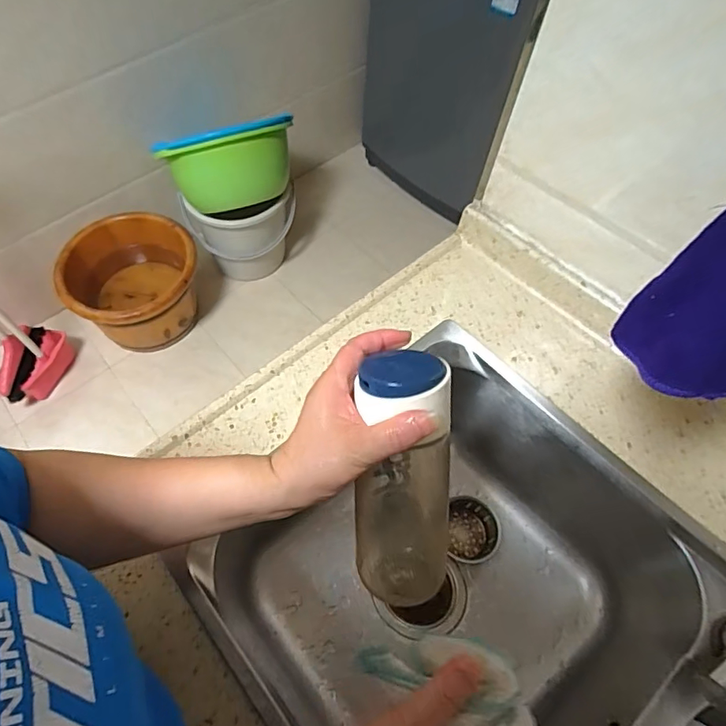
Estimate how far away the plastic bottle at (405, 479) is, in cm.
36.9
